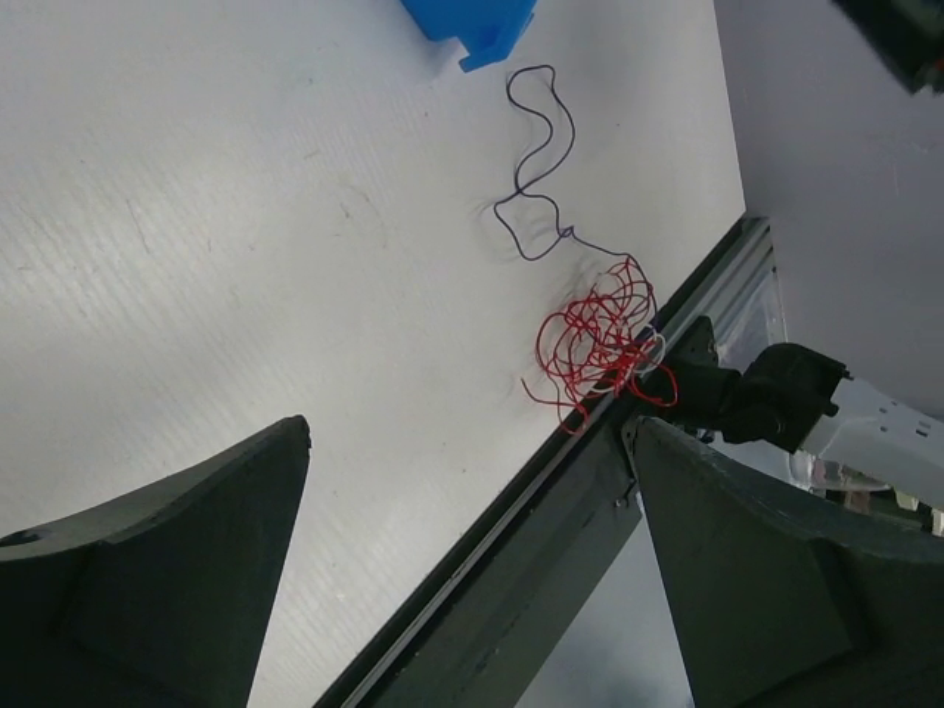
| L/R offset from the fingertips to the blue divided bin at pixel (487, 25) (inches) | 0.3 right |
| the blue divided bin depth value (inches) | 12.3 |
